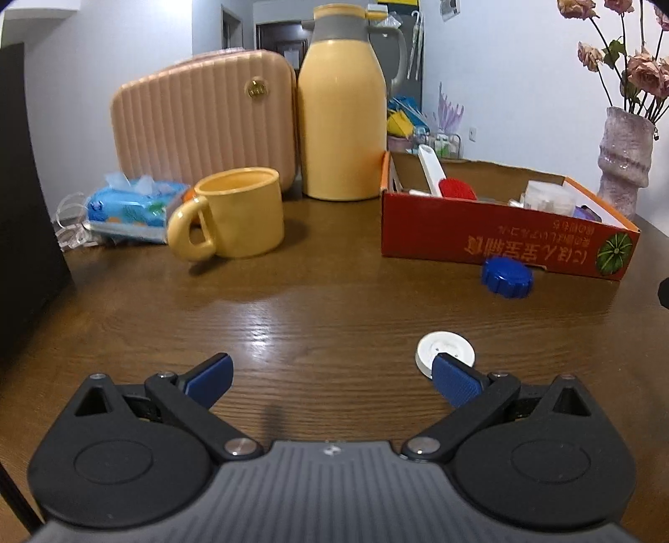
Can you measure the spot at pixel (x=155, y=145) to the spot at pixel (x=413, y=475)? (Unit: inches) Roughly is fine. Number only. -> 21
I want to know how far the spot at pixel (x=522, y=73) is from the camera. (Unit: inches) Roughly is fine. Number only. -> 40
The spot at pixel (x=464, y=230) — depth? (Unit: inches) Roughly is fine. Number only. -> 11
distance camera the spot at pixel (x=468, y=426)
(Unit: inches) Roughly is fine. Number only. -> 3
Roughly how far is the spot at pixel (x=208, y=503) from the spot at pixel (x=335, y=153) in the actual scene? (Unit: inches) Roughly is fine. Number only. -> 18
